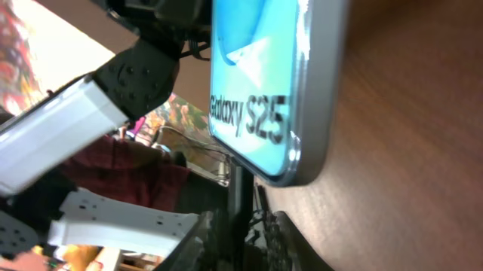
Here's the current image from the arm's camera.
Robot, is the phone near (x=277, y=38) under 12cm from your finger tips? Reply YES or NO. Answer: YES
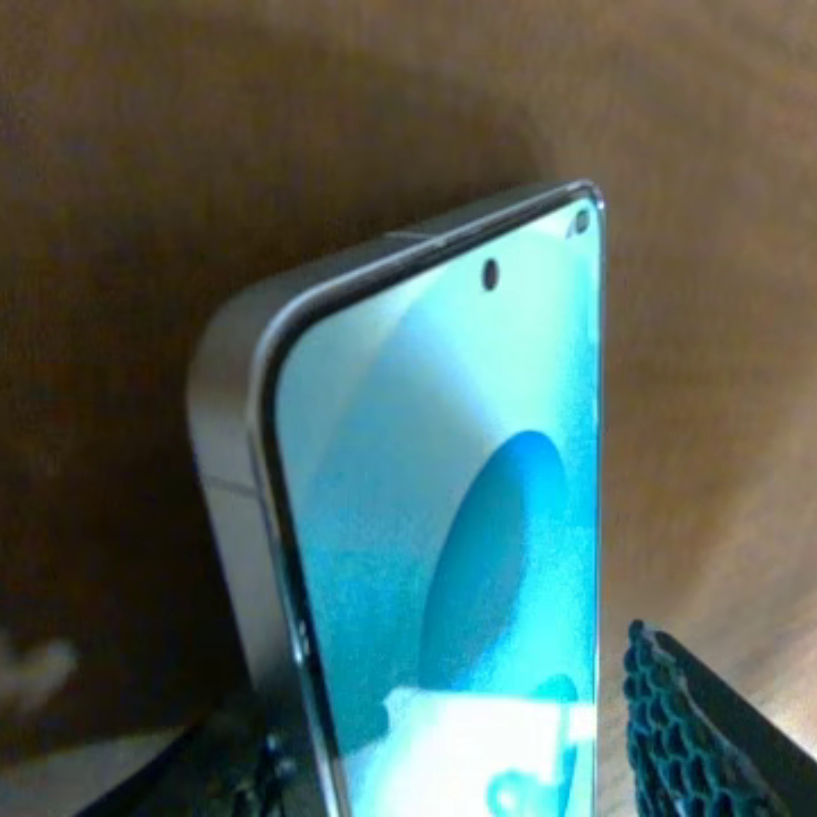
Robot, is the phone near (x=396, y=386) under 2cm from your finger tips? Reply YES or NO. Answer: NO
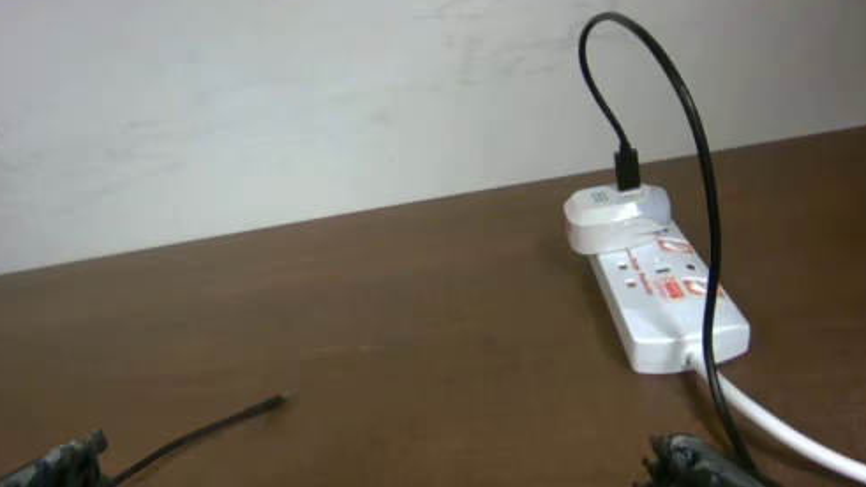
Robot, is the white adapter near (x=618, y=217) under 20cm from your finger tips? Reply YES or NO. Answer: NO
